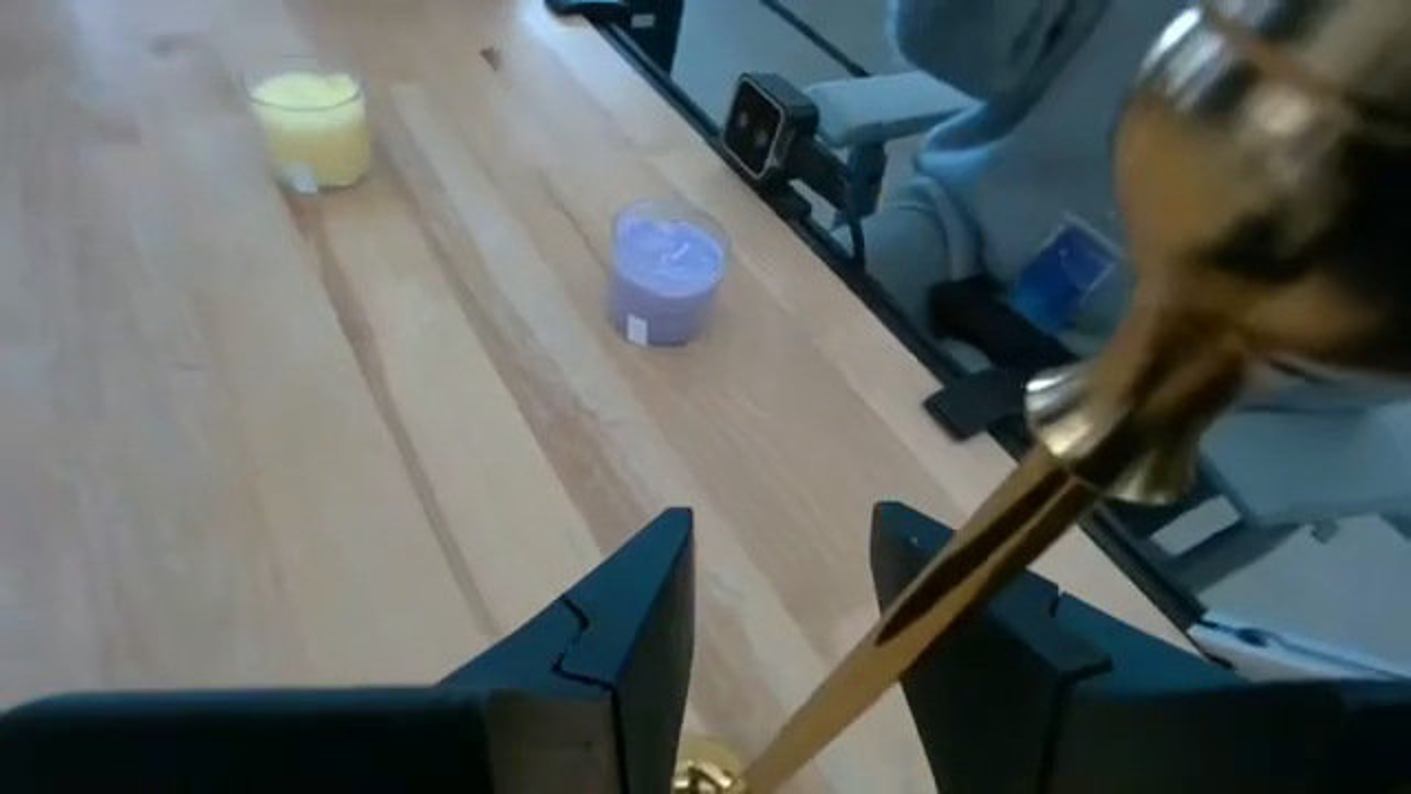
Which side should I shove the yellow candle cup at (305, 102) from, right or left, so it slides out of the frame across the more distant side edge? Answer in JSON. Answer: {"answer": "left"}
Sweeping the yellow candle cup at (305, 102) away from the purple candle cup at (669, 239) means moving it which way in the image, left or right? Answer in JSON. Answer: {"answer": "left"}
